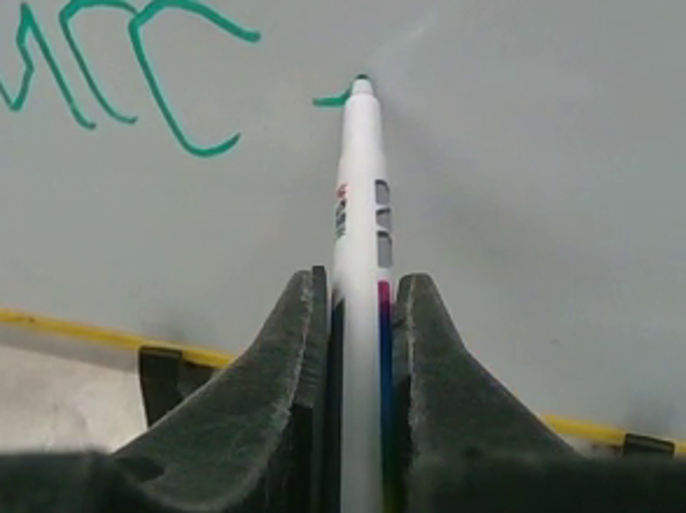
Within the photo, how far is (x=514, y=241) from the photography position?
0.216 metres

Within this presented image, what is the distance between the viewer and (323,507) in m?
0.106

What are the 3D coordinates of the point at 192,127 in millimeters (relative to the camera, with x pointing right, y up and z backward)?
(-36, 32, -225)

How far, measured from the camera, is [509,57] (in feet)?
0.603

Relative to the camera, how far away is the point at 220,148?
22.7 cm

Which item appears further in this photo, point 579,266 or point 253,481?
point 579,266

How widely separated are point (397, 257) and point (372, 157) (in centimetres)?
5.9

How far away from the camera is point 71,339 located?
1.064 ft

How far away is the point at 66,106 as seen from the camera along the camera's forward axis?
0.235 m

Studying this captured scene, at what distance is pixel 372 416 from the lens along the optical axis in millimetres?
115

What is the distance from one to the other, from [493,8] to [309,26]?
0.135 ft

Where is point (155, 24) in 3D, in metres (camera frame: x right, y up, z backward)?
(-0.043, 0.053, -0.208)

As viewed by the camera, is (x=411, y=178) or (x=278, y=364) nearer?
(x=278, y=364)

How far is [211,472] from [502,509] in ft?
0.159

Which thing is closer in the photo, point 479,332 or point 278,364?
point 278,364

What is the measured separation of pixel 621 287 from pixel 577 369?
3.2cm

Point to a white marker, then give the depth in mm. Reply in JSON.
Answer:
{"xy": [358, 290], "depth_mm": 143}

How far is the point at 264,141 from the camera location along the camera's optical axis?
22.1cm
